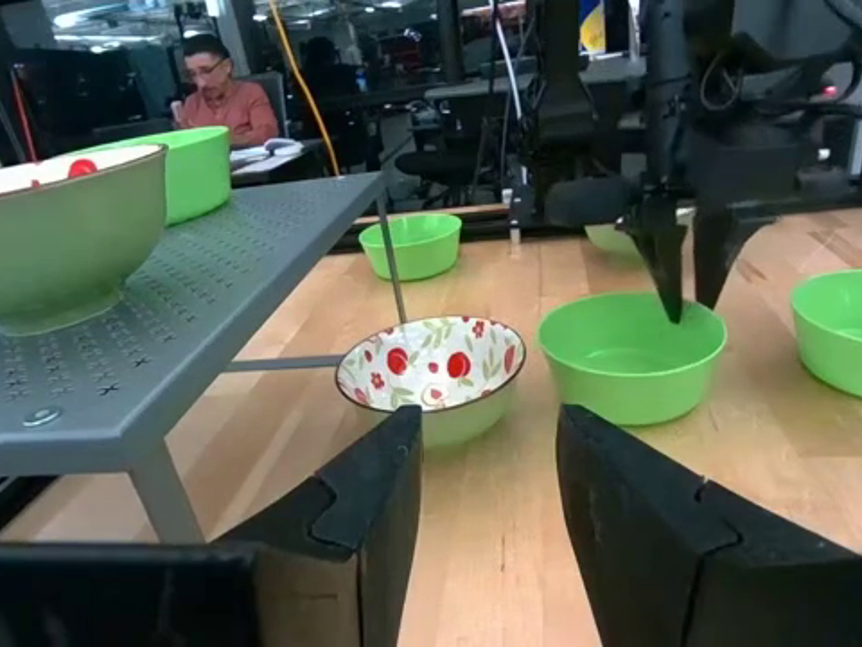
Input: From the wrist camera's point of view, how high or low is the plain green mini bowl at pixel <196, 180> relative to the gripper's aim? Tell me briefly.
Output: Jog 0.7 in up.
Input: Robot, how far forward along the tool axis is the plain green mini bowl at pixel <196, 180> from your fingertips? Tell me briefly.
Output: Something like 11.2 in.
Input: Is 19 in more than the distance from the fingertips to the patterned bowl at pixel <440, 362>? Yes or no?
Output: Yes
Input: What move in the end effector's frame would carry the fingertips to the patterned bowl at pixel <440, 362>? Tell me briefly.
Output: It's 0.4 in left, 4.4 in down and 11.7 in forward.
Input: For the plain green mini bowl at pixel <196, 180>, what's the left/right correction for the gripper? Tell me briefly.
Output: 6.6 in left.
